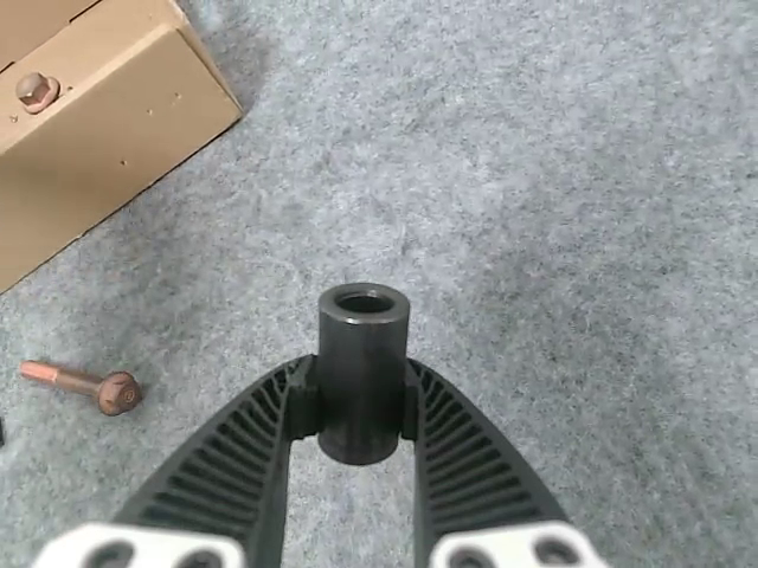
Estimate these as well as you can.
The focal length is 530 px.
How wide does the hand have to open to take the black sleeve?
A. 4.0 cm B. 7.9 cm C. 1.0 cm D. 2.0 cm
D
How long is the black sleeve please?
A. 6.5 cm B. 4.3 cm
B
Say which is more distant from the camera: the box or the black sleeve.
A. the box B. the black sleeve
A
